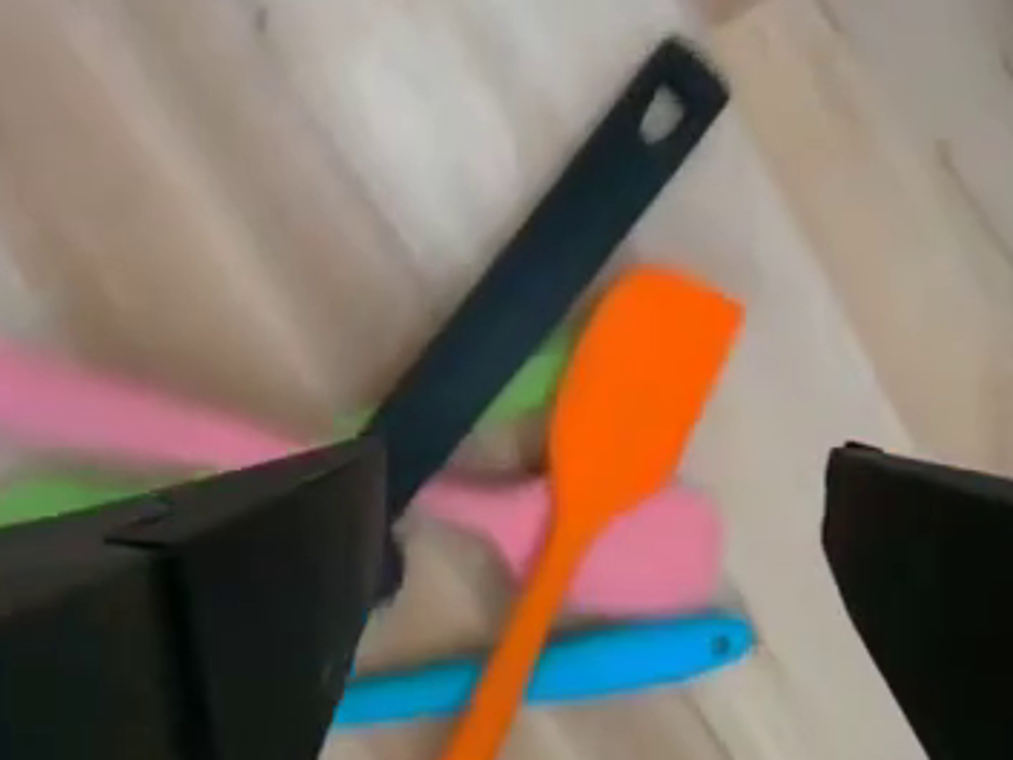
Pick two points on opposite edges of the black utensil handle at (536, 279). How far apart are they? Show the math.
Real span ~ 2.2 cm
Edges: (501, 252), (569, 305)
Span in the image = sqrt((569 - 501)**2 + (305 - 252)**2) = 86 px
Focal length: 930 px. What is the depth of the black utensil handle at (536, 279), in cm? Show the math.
Distance = focal length * real span / span in the image = 930 * 2.2 / 86 = 23.8 cm
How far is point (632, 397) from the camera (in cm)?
24.6
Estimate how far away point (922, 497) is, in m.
0.089
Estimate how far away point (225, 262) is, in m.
0.224
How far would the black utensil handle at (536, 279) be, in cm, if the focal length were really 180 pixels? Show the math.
Distance = focal length * real span / span in the image = 180 * 2.2 / 86 = 4.6 cm
